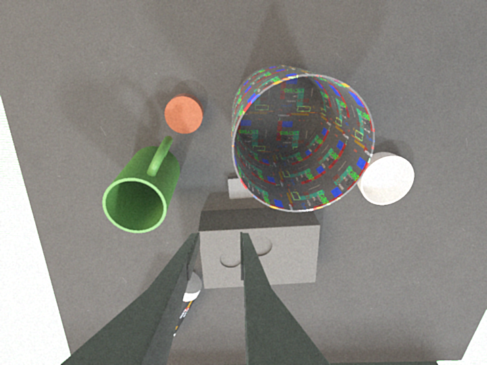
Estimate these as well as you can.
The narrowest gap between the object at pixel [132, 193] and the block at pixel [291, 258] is 2 in.
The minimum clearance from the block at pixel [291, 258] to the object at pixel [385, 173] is 3 in.
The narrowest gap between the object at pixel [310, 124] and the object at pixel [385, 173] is 3 in.
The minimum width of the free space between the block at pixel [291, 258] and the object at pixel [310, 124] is 3 in.
